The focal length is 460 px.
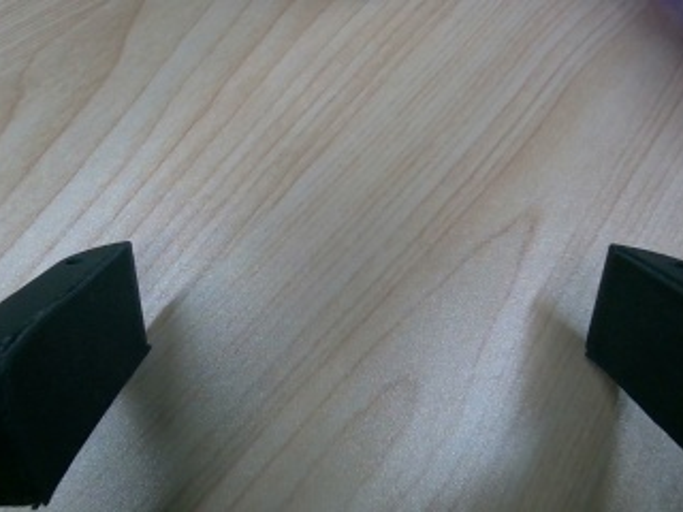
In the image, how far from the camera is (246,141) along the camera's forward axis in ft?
0.383

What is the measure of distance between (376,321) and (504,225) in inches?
1.52

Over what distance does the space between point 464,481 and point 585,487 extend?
0.89 inches

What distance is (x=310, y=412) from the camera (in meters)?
0.091

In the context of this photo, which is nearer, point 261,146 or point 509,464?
point 509,464

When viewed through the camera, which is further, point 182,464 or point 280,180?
point 280,180

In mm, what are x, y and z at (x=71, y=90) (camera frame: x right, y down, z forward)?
(-73, -45, 122)

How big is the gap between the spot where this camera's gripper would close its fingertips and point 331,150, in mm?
35

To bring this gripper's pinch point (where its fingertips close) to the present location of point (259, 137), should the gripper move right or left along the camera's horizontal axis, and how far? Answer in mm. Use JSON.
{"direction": "left", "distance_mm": 27}

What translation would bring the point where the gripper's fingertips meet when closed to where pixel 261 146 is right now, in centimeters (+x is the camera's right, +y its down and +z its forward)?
(-2.6, -3.5, 0.2)

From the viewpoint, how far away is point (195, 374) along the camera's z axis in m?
0.093

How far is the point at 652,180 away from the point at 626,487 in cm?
7.2

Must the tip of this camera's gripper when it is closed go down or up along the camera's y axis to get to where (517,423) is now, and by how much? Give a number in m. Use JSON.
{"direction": "down", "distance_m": 0.025}

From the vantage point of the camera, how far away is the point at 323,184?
0.368 feet

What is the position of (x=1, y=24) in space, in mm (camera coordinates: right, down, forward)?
(-100, -68, 132)

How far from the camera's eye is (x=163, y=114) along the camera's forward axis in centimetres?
12.0

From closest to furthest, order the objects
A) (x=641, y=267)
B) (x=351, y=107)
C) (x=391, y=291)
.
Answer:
(x=641, y=267), (x=391, y=291), (x=351, y=107)

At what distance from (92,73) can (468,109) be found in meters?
0.103

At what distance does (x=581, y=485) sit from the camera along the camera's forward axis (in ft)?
0.286

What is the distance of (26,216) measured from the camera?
0.106m

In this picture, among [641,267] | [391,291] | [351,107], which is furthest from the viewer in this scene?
[351,107]

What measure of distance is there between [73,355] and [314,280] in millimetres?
51

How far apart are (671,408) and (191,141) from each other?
11.2 cm

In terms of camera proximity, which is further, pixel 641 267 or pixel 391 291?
pixel 391 291

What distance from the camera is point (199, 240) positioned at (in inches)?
4.15

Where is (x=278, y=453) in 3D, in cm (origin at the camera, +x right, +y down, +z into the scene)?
(-1.2, 3.8, 8.8)

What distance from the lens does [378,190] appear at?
112 millimetres
